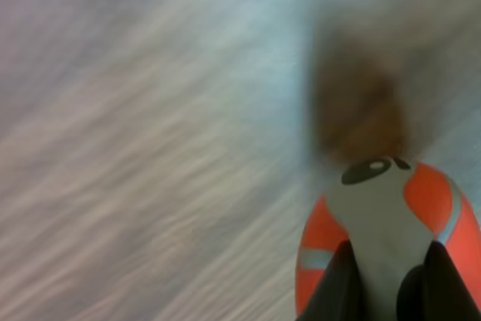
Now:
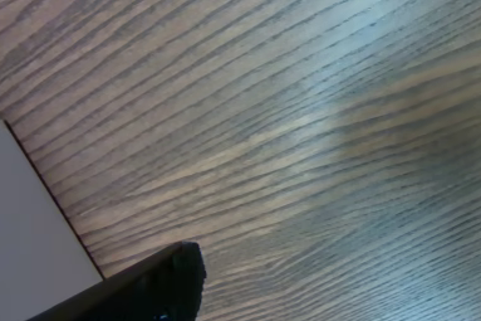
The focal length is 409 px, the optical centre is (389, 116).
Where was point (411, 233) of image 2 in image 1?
[255, 238]
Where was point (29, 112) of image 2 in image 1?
out of view
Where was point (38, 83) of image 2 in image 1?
out of view
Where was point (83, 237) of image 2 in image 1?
out of view
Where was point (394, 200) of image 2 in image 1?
[213, 201]
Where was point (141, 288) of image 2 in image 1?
on the gripper
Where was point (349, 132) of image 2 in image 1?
[106, 125]
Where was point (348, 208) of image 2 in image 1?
[154, 229]
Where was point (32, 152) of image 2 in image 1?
out of view
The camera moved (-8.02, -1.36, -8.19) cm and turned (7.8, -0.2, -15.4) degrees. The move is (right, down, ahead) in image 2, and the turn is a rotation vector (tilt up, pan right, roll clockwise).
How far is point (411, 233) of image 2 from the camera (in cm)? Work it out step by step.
In image 1: (255, 238)
Lens distortion: small
With the camera's turn undone = (255, 238) rotated by (-7.8, 0.2, 15.4) degrees = (214, 258)
Shift in x = 214 - 411 = -197 px
Pixels from centre = 214 - 389 = -175 px
Depth = (focal length * move right - pixels from centre * move ahead) / shift = (409 * (-8.02) - (-175) * (-8.19)) / (-197) = (-3280.18 - 1433.25) / (-197) = -4713.43 / (-197) = 23.9 cm
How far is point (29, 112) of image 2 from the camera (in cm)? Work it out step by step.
In image 1: out of view, so can't triangulate
Estimated depth ≈ 23.4 cm
